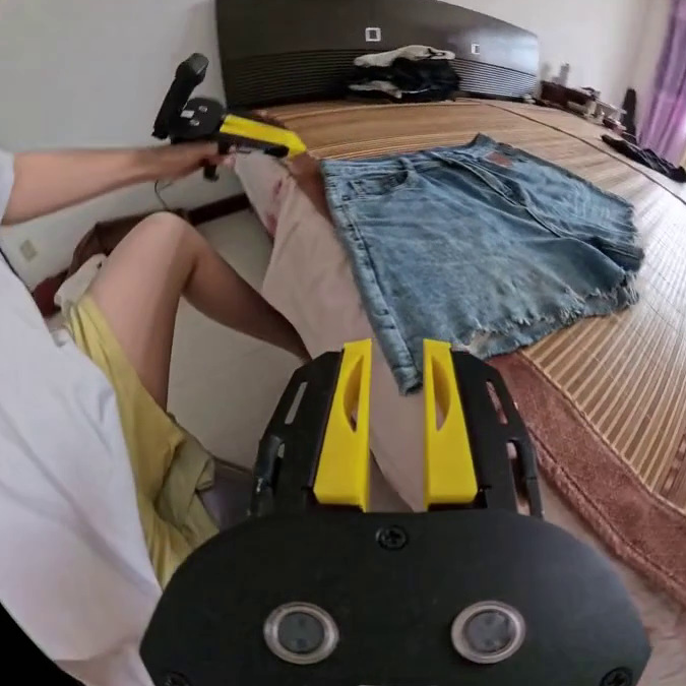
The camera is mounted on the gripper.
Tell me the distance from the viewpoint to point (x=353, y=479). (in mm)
I'd estimate 66 millimeters.

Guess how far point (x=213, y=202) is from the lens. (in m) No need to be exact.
Roughly 1.55 meters.

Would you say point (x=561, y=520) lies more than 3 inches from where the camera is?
yes

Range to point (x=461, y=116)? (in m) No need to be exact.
0.77 meters or so.

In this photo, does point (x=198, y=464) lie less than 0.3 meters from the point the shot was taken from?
no

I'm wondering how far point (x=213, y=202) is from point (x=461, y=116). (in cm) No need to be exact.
Best guess: 146 centimeters.

